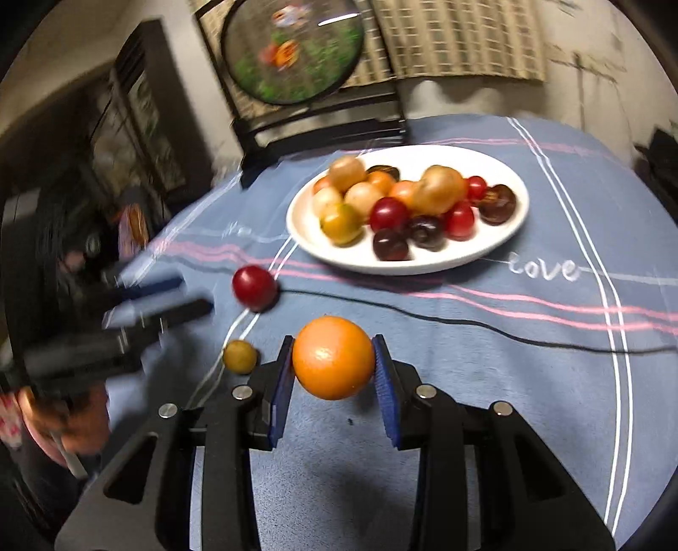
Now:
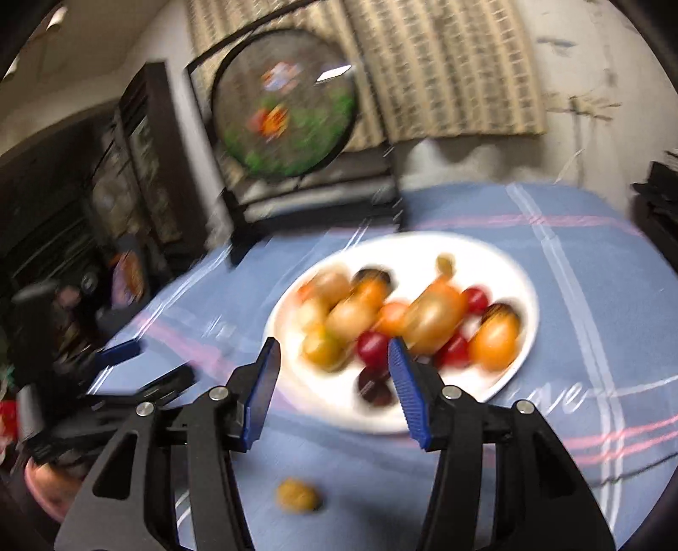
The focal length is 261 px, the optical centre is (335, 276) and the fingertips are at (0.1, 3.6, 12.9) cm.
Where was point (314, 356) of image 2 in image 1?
[331, 225]
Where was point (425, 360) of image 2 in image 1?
[432, 223]
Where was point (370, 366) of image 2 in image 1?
[384, 228]
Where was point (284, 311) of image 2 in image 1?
[300, 202]
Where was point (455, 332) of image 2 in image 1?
[458, 203]
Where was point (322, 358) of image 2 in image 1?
[338, 227]
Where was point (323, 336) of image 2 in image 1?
[339, 212]
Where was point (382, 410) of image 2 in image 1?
[396, 262]
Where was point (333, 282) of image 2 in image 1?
[348, 166]
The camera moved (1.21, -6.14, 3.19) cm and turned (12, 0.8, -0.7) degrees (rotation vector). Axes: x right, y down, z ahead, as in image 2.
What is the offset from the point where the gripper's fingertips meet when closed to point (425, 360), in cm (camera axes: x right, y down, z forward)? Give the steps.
Same point in image 1: (432, 223)
Lens distortion: too large to triangulate
Estimated depth: about 17.4 cm
Right of the camera: about 6.5 cm
Down from the camera: about 6.0 cm
From the fingertips = (right, down, depth) - fingertips = (6.5, 6.0, 17.4) - (0.1, 3.6, 12.9) = (6.4, 2.4, 4.5) cm
Between the fingers? no
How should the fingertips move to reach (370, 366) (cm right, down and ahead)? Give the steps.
Same point in image 1: (384, 228)
Lens distortion: too large to triangulate
Estimated depth: about 18.4 cm
Right of the camera: about 2.6 cm
Down from the camera: about 6.7 cm
From the fingertips = (right, down, depth) - fingertips = (2.6, 6.7, 18.4) - (0.1, 3.6, 12.9) = (2.5, 3.1, 5.5) cm
Between the fingers? no
